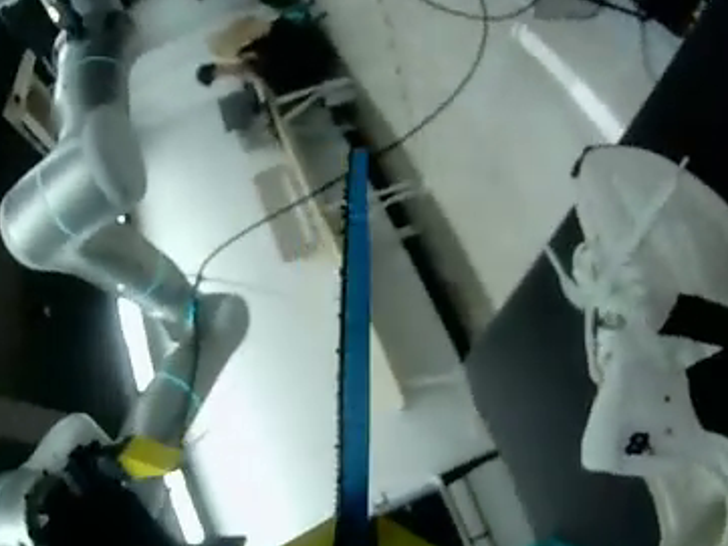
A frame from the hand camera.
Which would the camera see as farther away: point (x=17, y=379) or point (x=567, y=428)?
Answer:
point (x=17, y=379)
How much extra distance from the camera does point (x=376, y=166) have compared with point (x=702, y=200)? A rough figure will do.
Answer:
3.6 meters
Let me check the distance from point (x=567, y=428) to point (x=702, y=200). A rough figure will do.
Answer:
0.4 meters
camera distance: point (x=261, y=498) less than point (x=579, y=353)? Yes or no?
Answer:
no
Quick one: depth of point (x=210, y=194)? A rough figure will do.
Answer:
3.9 meters
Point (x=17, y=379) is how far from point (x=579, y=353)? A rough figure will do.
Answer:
3.4 meters
